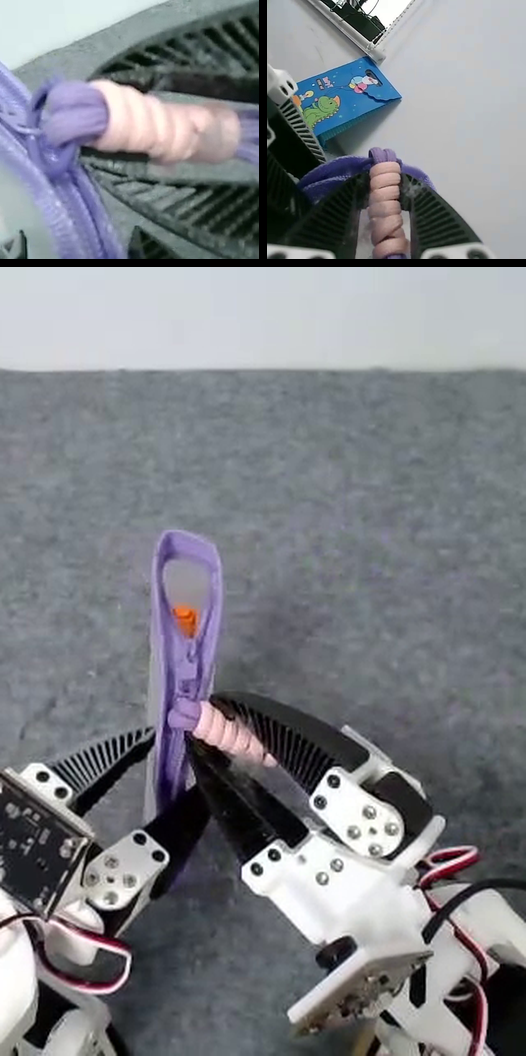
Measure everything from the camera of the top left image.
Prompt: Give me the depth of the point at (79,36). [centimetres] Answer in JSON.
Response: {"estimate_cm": 63.5}

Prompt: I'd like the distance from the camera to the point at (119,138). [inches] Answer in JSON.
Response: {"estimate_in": 4.4}

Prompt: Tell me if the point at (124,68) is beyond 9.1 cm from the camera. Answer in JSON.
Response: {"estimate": true}

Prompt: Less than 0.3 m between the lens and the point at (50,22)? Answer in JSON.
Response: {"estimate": false}

